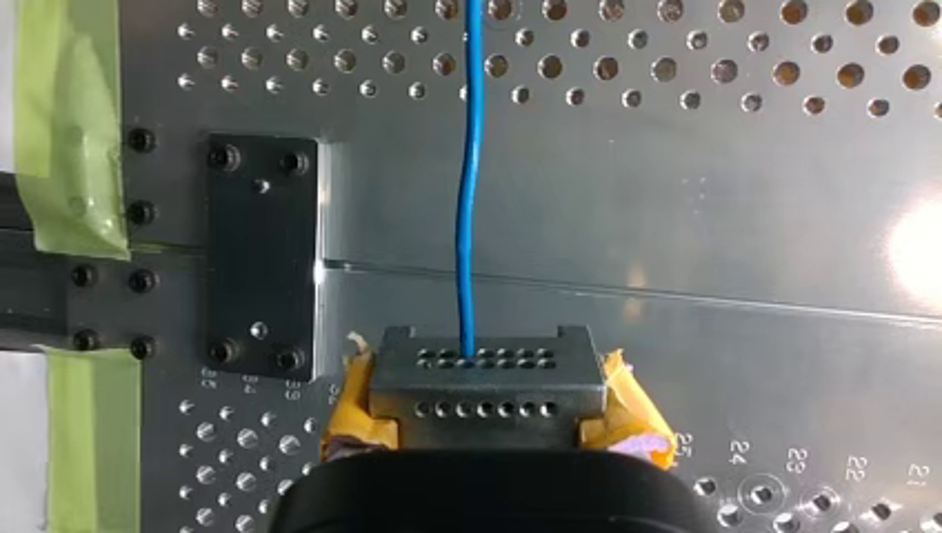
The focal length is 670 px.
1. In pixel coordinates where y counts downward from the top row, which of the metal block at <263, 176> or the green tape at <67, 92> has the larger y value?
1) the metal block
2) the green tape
1
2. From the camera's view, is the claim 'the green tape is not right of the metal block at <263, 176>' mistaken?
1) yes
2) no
2
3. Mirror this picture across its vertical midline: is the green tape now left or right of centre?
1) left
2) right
2
